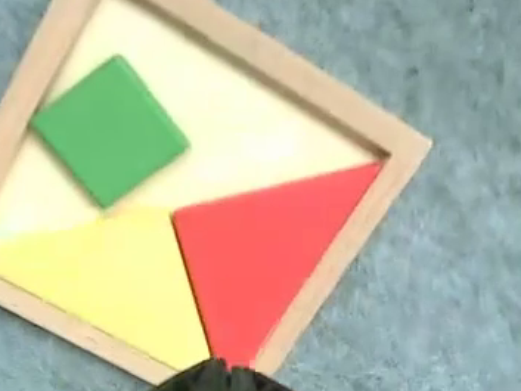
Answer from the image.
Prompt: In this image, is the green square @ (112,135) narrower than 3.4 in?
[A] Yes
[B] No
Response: [A] Yes

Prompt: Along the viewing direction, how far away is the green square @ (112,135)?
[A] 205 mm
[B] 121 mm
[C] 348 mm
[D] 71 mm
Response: [A] 205 mm

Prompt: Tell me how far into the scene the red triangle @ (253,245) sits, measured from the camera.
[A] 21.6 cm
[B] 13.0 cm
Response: [A] 21.6 cm

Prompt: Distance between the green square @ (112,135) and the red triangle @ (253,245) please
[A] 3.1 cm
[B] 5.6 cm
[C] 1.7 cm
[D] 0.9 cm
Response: [B] 5.6 cm

